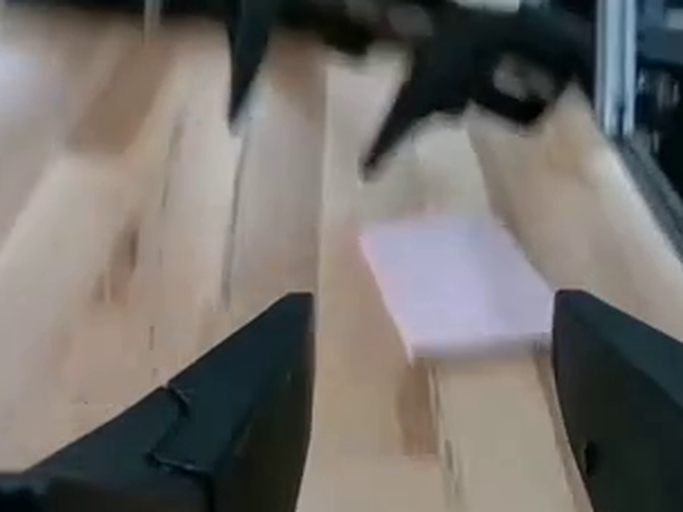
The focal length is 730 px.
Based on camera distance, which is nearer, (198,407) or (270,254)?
(198,407)

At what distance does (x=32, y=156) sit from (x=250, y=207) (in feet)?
0.381

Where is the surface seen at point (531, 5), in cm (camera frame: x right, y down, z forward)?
(7.4, -9.8, 27.5)

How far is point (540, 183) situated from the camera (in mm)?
415

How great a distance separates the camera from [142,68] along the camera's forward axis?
1.535 feet

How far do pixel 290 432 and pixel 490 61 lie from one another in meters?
0.222

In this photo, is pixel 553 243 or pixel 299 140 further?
pixel 299 140

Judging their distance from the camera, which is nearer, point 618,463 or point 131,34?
point 618,463

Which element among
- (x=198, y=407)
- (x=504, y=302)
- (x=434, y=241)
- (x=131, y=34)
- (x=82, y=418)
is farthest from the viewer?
(x=131, y=34)

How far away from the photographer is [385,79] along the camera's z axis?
50.2 centimetres

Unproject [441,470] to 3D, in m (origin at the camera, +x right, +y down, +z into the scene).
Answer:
(0.035, 0.073, 0.254)

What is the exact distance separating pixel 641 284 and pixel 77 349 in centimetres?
25.6

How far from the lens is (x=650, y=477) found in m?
0.079

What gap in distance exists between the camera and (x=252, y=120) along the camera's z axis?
0.432 meters

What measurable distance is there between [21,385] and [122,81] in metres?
0.242

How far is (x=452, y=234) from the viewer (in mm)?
357

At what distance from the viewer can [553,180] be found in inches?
16.52

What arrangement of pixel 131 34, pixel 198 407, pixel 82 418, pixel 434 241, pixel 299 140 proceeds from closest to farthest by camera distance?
pixel 198 407 < pixel 82 418 < pixel 434 241 < pixel 299 140 < pixel 131 34

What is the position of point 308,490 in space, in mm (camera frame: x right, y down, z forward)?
(-10, 76, 243)

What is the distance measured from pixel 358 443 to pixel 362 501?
0.075 feet

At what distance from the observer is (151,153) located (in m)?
0.391

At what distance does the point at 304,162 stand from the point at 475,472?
0.671 feet

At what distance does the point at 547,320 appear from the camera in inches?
12.34
